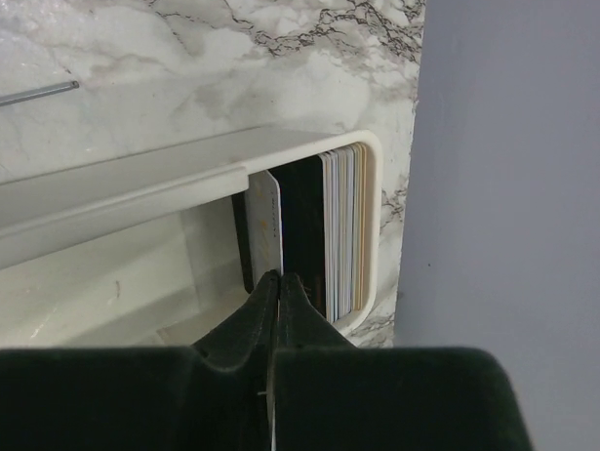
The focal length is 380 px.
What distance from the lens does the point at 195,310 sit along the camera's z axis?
0.637 feet

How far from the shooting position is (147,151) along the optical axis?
0.516ft

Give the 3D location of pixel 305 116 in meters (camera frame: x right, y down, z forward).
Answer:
(0.003, -0.058, 0.206)

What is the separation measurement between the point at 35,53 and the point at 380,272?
0.26 metres

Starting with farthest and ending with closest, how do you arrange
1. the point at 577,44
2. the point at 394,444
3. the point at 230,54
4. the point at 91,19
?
the point at 577,44
the point at 230,54
the point at 91,19
the point at 394,444

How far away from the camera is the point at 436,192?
31.1 cm

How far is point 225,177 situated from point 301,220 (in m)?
0.05

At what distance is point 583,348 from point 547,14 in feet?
0.72

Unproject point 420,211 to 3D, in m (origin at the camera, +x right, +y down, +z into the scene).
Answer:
(0.102, -0.012, 0.327)

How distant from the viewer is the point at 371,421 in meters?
0.03

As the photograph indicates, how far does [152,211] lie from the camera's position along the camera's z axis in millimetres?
99

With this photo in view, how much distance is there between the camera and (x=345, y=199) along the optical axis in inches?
5.92

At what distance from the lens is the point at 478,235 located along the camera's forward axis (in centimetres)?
29.7

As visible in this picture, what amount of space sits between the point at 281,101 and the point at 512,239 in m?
0.20

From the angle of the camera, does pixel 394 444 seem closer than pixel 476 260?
Yes

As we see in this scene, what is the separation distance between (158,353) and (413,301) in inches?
14.47

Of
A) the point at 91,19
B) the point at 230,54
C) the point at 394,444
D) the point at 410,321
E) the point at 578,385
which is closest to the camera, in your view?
the point at 394,444

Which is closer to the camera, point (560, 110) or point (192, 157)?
point (192, 157)

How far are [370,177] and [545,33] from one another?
163mm

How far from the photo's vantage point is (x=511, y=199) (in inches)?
10.58

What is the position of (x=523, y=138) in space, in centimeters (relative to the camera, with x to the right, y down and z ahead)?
(14.6, -5.7, 24.9)

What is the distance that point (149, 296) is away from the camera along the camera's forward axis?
0.573ft

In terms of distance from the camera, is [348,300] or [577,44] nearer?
[348,300]
